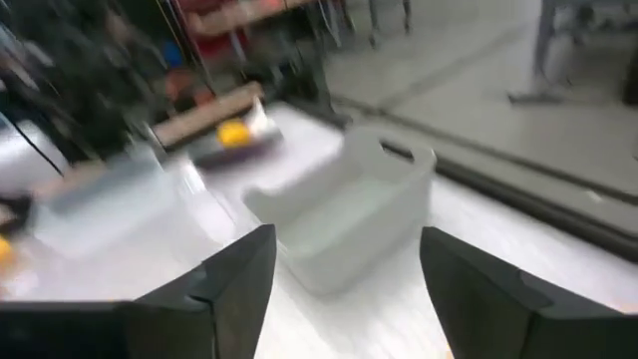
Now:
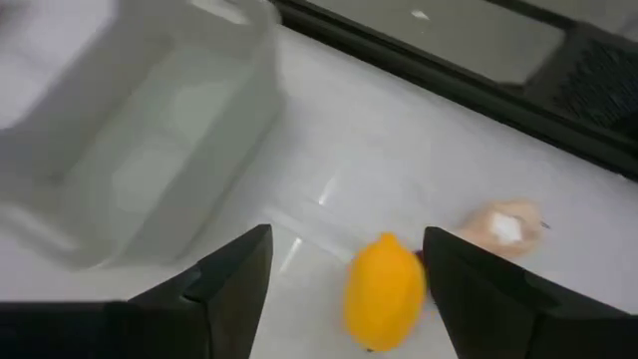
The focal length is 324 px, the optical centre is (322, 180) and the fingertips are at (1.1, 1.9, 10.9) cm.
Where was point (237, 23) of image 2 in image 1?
[405, 164]
